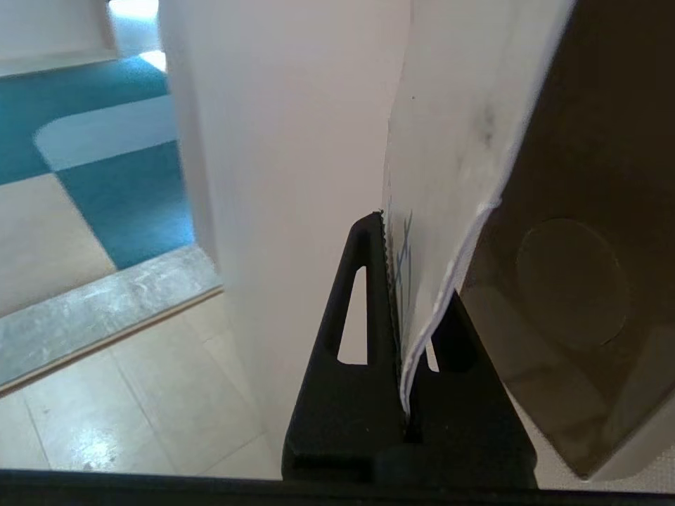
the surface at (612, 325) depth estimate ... 11.5 centimetres.
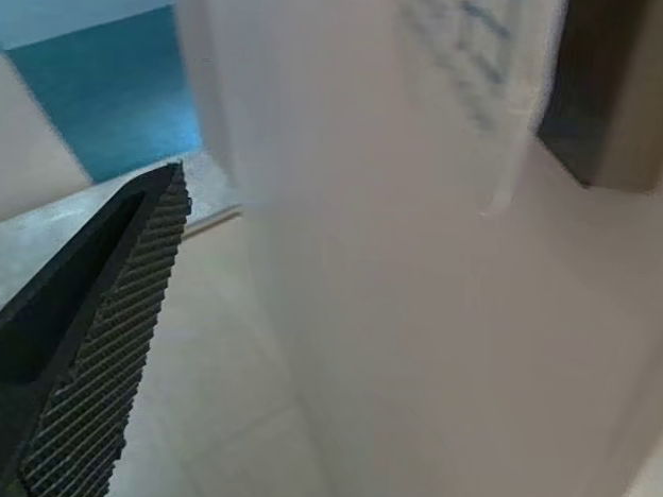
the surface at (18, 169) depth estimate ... 153.1 centimetres.
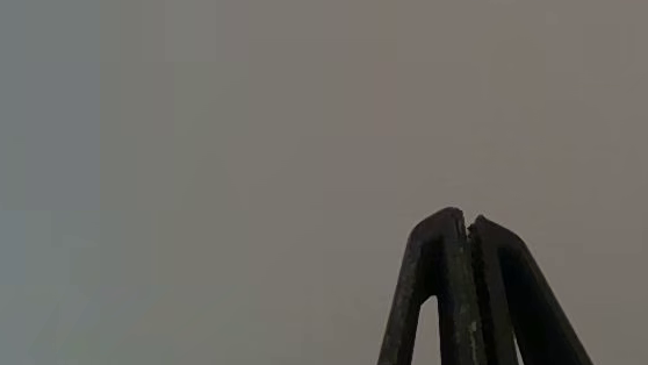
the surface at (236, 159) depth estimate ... 53.4 centimetres.
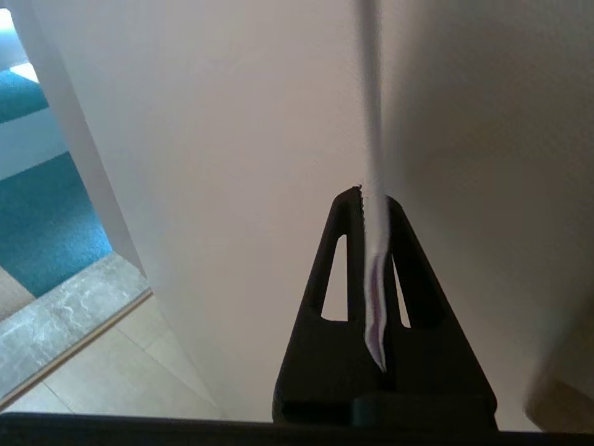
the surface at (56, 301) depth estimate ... 117.9 centimetres.
